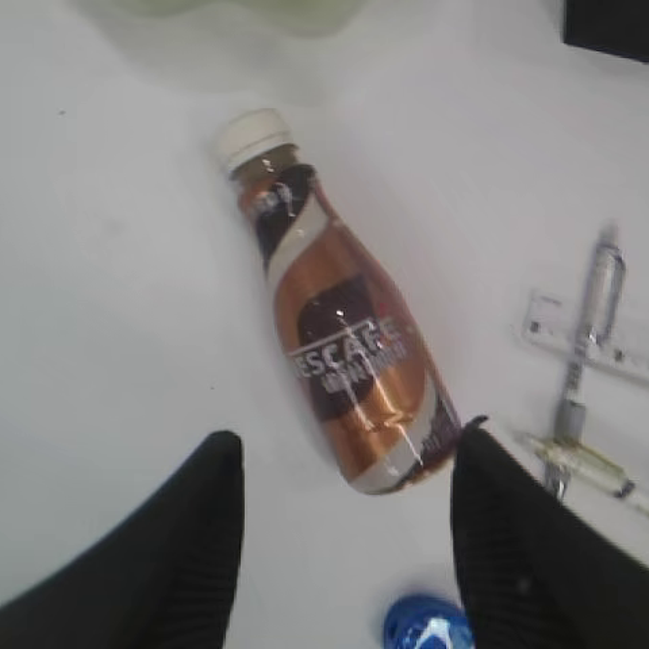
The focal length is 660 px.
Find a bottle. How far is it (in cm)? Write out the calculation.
Position in the image: (353, 344)
Endpoints: (243, 115), (417, 478)
Apparent size = sqrt((417 - 243)^2 + (478 - 115)^2) = 403 px
Physical size: about 16.3 cm
Distance from the camera = focal length * physical size / apparent size = 660 * 16.3 / 403 = 26.7 cm
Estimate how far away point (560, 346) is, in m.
0.332
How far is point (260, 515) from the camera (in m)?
0.303
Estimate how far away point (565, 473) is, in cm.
32.8
